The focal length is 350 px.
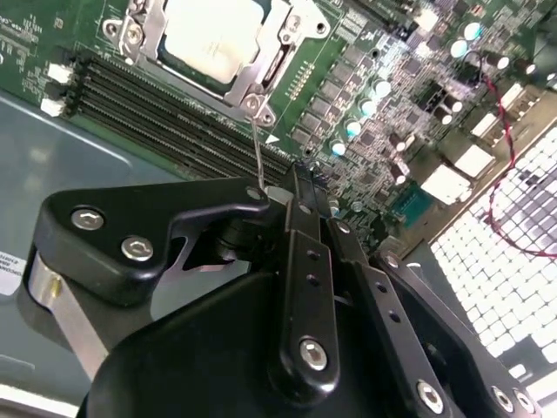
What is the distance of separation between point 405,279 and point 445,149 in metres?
0.120

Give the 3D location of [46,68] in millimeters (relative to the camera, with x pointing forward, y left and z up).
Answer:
(191, 129, 78)

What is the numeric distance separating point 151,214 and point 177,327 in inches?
1.18

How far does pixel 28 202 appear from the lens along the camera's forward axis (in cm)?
15.2

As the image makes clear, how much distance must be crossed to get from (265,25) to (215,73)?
3.5cm

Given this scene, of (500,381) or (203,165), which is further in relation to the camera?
(203,165)

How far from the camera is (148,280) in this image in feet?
0.225

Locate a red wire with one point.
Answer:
(511, 151)

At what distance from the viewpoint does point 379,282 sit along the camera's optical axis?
0.308ft

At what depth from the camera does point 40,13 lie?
177 millimetres

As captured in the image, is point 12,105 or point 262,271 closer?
point 262,271

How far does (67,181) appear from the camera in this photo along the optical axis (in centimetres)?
17.4

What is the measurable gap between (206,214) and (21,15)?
0.174 meters

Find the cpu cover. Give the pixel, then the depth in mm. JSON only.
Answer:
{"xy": [143, 39], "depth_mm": 177}

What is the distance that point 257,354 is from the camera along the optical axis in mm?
65

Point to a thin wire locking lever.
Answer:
(258, 152)

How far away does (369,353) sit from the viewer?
76mm

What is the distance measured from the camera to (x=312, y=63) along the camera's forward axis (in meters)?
0.186

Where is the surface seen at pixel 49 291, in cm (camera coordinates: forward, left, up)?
(7.3, 4.9, -1.8)
